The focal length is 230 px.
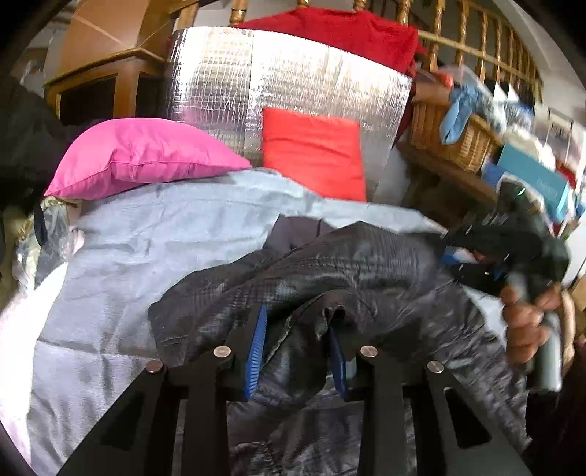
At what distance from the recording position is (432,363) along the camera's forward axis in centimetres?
6.3

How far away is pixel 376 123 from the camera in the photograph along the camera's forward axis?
2.723ft

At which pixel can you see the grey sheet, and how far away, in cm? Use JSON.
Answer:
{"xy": [147, 234], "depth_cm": 36.8}

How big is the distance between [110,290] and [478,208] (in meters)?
1.295

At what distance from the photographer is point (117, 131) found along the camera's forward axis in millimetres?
251

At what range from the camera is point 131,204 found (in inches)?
14.09

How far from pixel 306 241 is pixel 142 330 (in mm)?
298

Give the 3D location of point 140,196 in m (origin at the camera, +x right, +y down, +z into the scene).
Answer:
(-0.303, -0.110, 0.368)

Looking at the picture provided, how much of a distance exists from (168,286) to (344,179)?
0.672 m

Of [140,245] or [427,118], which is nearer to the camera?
[140,245]

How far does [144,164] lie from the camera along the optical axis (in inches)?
11.71

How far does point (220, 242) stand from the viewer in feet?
1.294

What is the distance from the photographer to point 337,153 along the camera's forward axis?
765 mm

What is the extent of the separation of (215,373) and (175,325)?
181 millimetres

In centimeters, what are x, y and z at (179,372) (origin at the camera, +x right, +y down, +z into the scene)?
(-4.0, 4.2, 6.4)

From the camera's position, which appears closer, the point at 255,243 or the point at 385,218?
the point at 255,243

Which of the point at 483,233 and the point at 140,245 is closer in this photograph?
the point at 483,233

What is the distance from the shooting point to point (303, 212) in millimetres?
537
